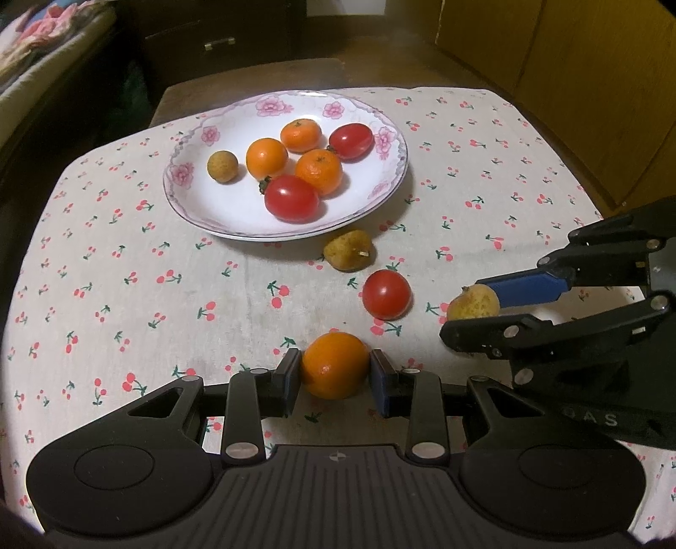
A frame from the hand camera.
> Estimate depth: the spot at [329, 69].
39.1 centimeters
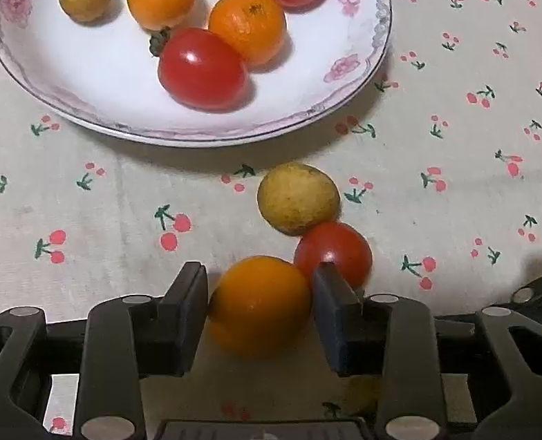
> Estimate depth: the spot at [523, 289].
16.1 centimeters
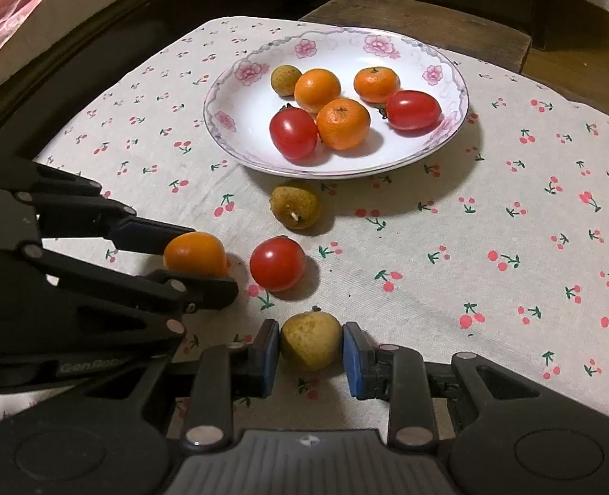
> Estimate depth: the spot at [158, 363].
8.4 centimeters
